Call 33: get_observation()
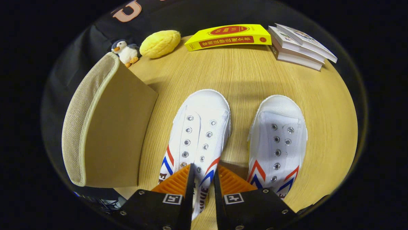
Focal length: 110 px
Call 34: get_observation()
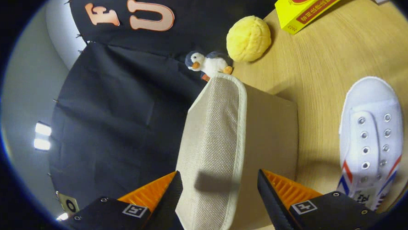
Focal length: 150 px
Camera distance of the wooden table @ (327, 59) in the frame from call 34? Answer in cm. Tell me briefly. Approximately 18.2 centimeters.
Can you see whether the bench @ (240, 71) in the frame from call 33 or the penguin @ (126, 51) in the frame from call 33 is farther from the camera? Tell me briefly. It would be the penguin.
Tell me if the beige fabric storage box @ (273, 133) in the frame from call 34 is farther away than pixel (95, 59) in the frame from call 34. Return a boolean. False
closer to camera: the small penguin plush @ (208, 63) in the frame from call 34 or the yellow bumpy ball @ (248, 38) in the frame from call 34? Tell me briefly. The yellow bumpy ball is closer.
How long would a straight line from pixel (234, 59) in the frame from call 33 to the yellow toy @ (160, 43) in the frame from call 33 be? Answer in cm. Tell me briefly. The distance is about 26.9 centimeters.
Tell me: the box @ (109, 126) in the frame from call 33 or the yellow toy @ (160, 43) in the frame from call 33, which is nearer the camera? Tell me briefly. I'd say the box.
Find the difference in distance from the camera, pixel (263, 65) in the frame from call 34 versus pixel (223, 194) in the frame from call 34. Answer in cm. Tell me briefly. 26.8 centimeters.
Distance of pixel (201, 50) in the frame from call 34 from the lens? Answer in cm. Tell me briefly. Depth: 92.5 centimeters.
